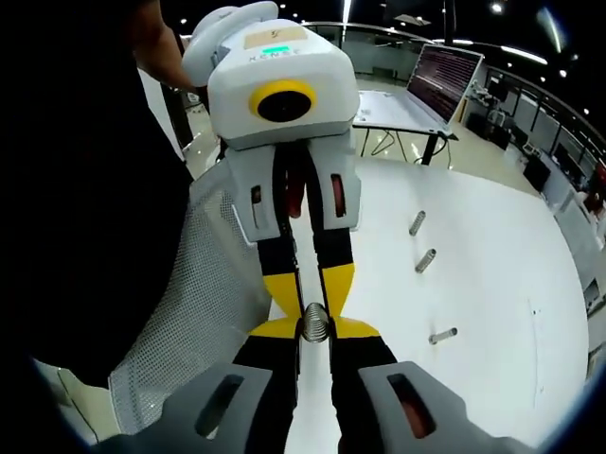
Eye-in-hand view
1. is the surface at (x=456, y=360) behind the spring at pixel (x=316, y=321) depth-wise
yes
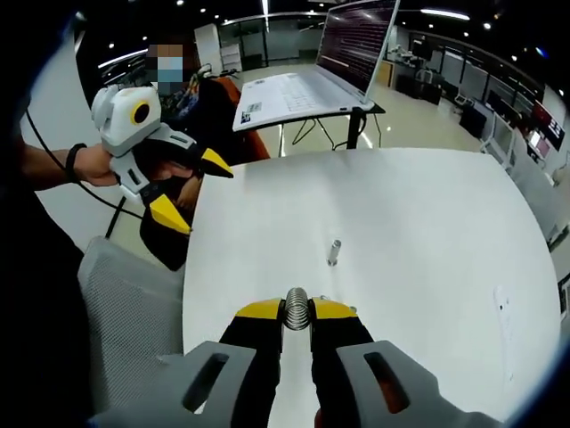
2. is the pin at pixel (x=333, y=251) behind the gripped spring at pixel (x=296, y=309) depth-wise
yes
